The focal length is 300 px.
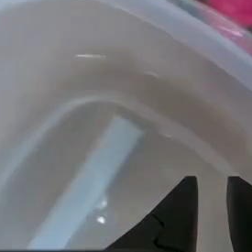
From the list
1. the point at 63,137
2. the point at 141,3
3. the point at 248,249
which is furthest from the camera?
the point at 63,137

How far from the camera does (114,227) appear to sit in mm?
141

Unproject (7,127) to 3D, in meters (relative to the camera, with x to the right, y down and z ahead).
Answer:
(-0.051, 0.001, 0.146)

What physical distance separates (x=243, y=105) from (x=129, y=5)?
63mm

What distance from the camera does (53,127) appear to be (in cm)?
14.3

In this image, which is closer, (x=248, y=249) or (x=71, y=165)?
(x=248, y=249)

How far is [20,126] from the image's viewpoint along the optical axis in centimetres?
14.5

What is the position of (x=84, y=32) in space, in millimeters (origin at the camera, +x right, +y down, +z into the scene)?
(-16, -39, 132)

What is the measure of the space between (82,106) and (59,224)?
5.8 centimetres

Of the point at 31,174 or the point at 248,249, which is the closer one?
the point at 248,249

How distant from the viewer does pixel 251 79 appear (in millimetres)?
121

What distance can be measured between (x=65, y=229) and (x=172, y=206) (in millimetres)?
86

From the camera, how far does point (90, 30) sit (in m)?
0.131

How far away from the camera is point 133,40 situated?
0.422 ft

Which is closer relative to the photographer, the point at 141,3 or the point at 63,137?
the point at 141,3

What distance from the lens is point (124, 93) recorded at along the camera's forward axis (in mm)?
135

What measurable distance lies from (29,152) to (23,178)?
13 millimetres

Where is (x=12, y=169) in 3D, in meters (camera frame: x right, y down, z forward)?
(-0.051, 0.020, 0.151)

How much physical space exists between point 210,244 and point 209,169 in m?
0.036

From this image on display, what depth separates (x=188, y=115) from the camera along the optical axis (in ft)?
0.433

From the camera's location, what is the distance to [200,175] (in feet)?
0.434

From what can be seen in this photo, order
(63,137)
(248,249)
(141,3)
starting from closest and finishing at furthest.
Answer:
(248,249) → (141,3) → (63,137)

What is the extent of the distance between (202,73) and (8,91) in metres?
0.084
